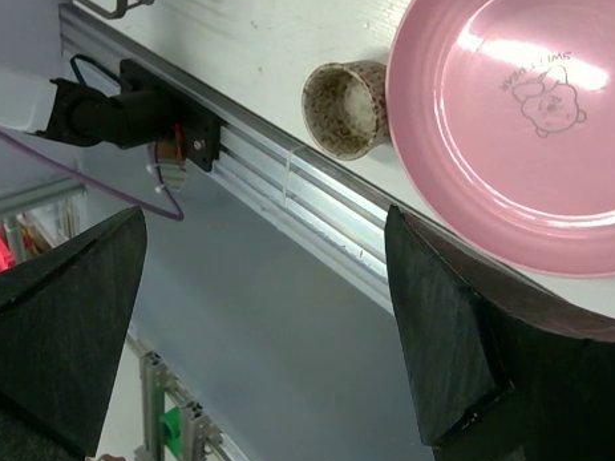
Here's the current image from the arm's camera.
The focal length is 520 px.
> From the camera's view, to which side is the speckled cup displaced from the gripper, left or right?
Right.
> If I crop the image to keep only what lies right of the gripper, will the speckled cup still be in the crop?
Yes.
